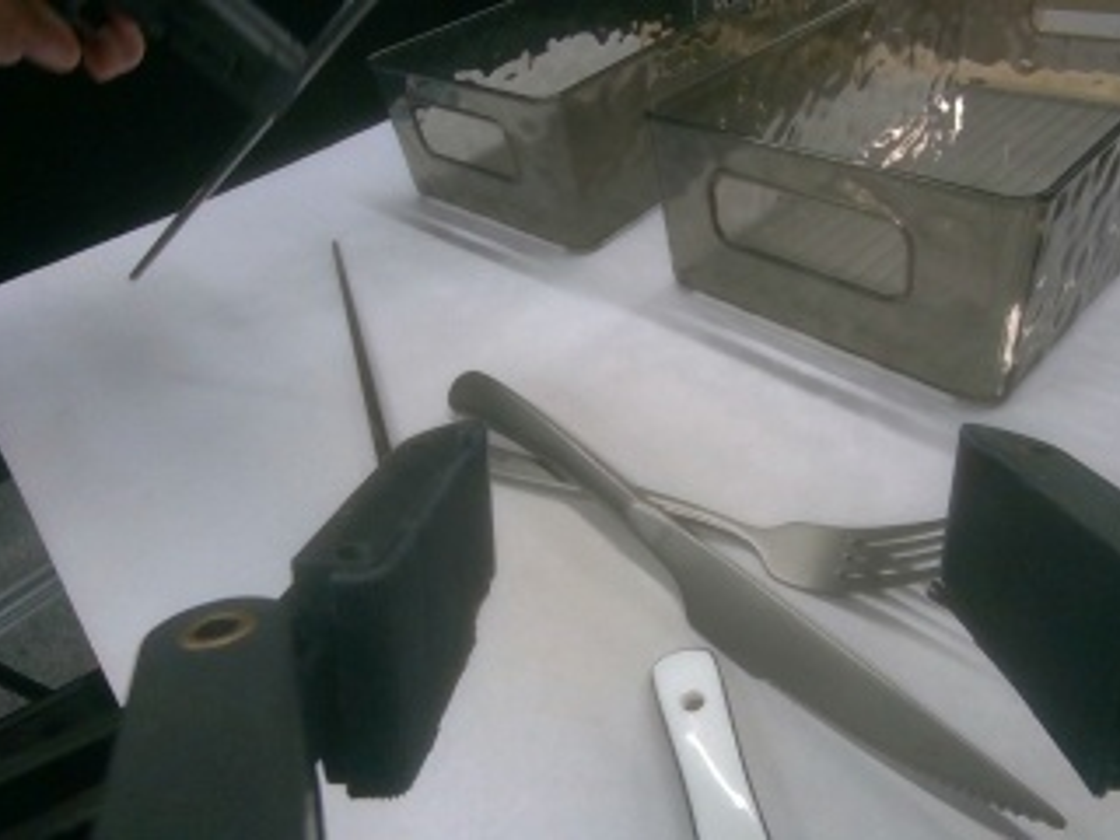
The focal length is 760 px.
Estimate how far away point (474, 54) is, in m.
0.447
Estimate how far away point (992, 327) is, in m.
0.232
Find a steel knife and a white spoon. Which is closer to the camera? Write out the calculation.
Steel knife: at (750, 621), depth ≈ 20.8 cm
White spoon: at (701, 736), depth ≈ 17.9 cm
Depths: 17.9 < 20.8
Closer to the camera: white spoon
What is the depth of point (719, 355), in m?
0.297
